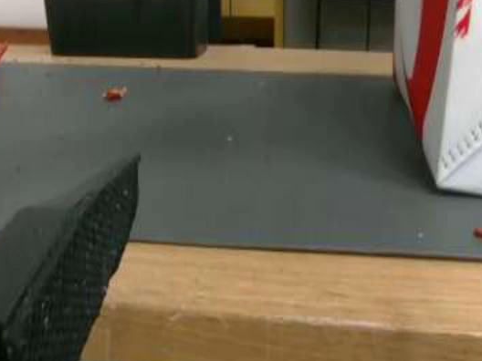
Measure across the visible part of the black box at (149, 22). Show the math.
Physical size ≈ 24.3 cm
Edge pixels: (47, 20), (205, 24)
Apparent size = √((205 − 47)² + (24 − 20)²) = 158 px
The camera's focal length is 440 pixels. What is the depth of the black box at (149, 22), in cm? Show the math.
Depth = focal length × physical size ÷ apparent size = 440 × 24.3 ÷ 158 = 67.7 cm
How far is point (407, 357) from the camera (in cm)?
18.0
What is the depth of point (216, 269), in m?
0.203
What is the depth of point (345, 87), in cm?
53.6
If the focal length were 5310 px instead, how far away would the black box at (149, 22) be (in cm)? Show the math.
Depth = focal length × physical size ÷ apparent size = 5310 × 24.3 ÷ 158 = 816.7 cm
